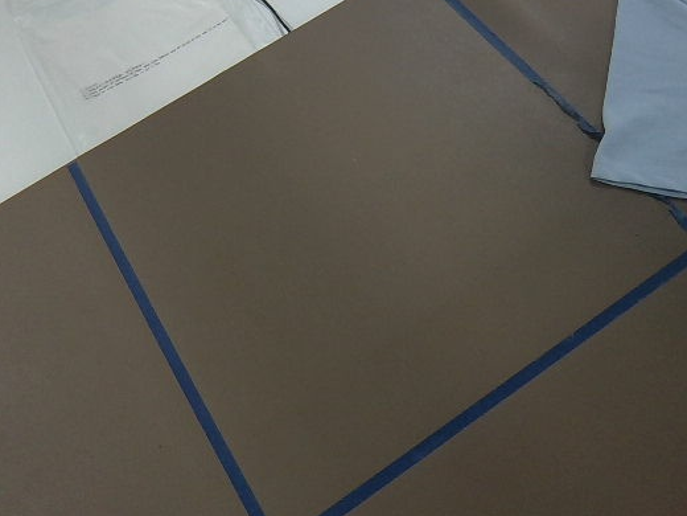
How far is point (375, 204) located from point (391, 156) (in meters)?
0.050

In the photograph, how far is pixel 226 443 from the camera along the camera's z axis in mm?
472

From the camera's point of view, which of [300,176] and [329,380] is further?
[300,176]

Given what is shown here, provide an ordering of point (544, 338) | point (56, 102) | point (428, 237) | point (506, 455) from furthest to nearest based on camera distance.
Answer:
point (56, 102) → point (428, 237) → point (544, 338) → point (506, 455)

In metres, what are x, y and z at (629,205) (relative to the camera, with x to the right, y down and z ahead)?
(0.236, -0.043, 0.504)

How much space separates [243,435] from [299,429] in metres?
0.043

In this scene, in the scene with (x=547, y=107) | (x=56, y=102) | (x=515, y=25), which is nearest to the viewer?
(x=547, y=107)

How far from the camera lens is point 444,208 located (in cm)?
52.5

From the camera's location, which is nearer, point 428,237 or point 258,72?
point 428,237

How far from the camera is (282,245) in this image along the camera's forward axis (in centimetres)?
53.1

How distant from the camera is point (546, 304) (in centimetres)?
48.1

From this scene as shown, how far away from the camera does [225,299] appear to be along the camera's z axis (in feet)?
1.702

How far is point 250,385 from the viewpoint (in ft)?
1.599

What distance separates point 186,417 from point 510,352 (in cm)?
25.6

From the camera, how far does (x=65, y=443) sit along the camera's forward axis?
1.604 ft

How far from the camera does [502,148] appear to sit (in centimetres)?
53.9

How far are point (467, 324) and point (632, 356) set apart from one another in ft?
0.404

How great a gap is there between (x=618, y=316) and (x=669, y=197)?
0.115 m

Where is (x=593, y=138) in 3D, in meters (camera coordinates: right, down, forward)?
(0.218, -0.104, 0.532)

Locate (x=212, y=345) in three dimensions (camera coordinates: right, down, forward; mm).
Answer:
(-107, 72, 504)

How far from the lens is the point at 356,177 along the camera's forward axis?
54.7 centimetres

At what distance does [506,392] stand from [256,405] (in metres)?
0.191

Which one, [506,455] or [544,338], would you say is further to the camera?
[544,338]
